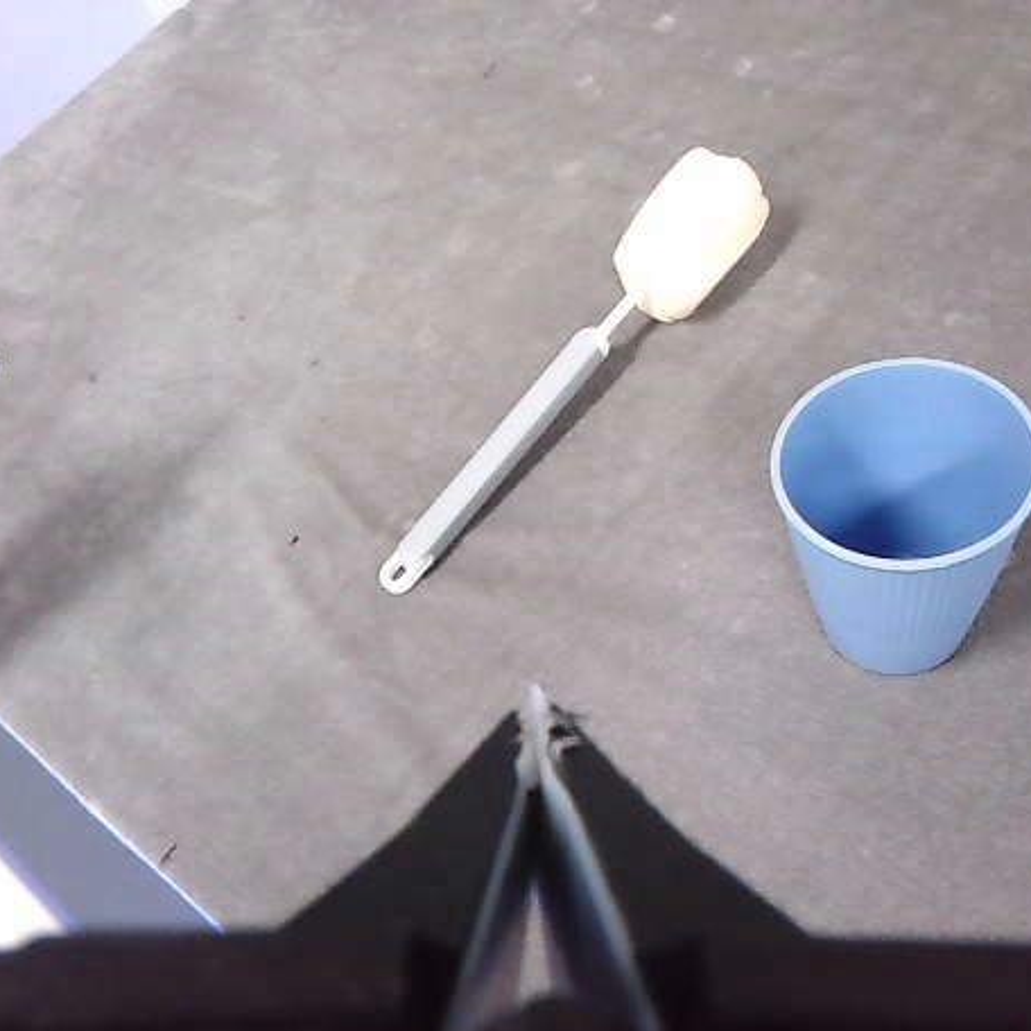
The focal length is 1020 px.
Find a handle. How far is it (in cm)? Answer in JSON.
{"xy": [437, 530], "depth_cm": 48.5}
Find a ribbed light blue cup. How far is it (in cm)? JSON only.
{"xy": [910, 462], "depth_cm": 37.9}
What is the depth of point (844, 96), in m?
0.588
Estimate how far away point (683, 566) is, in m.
0.450
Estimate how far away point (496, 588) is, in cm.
46.9
